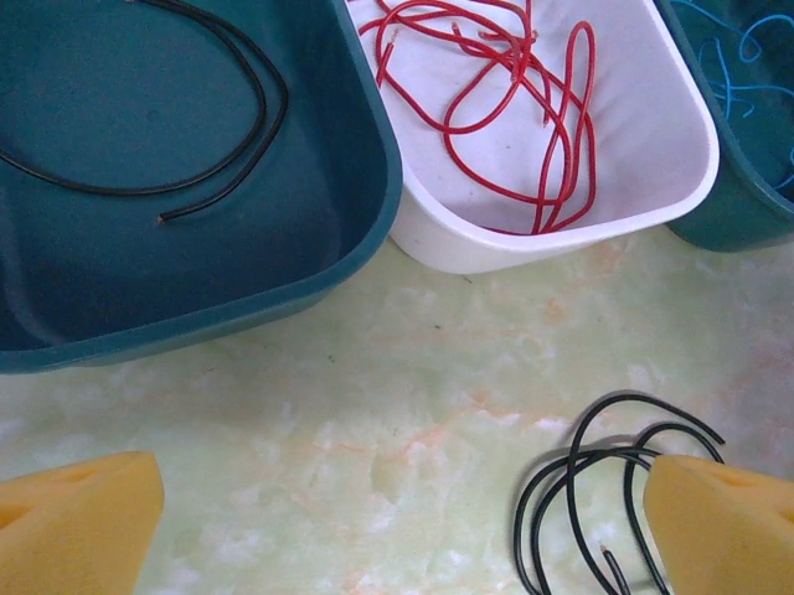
**The white oval plastic tub at (658, 149) is the target. How far do I shift sideways and vertically to align, in millimetres? Roughly is fine.**
129 right; 18 up

**I'm trying to aim at the dark green plastic tub at (122, 96) — tell me the sideways and up/down shift. Measure in millimetres. Roughly is fine.**
132 left; 45 up

**Would moving the gripper 500 mm in its pointing direction leave it still before the white oval plastic tub at (658, 149)? Reply YES or NO.**
NO.

**Could you work out how far sideways the hand needs to shift to line up with the teal bin at (742, 216), in millimetres? Roughly is fine.**
169 right

